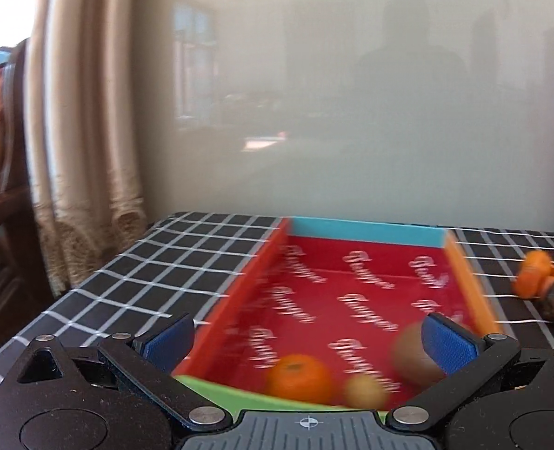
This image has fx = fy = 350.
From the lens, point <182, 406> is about 2.5 inches away.
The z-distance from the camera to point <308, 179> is 21.9 inches.
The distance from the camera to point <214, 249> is 16.8 inches.
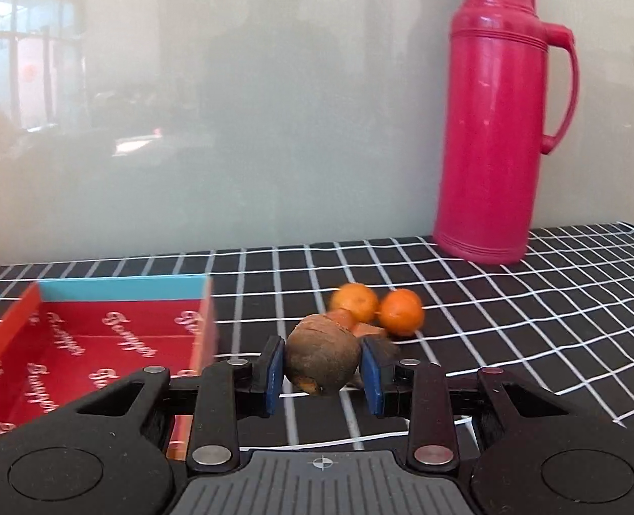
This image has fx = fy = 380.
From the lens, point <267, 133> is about 17.8 inches away.
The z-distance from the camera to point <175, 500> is 1.9 inches.
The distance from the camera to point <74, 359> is 10.3 inches.
